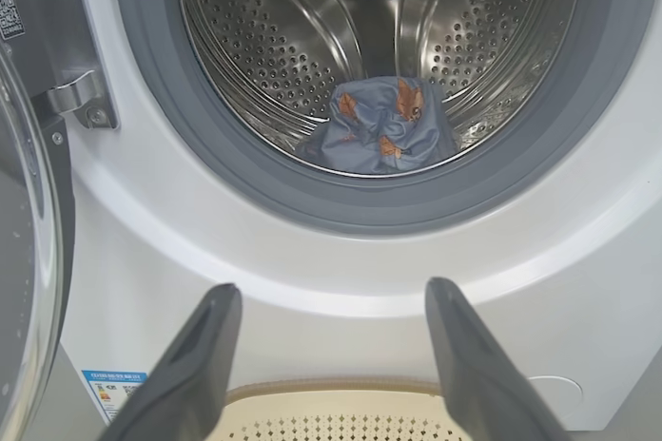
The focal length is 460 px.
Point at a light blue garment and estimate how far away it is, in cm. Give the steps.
Location: (386, 132)
Endpoints: (320, 125), (448, 125)
Apparent size = 448 - 320 = 128 px
Real size ≈ 13.2 cm
Depth = focal length * real size / apparent size = 460 * 13.2 / 128 = 47.4 cm
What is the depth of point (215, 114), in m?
0.325
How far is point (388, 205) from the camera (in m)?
0.365
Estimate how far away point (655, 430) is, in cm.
53.8
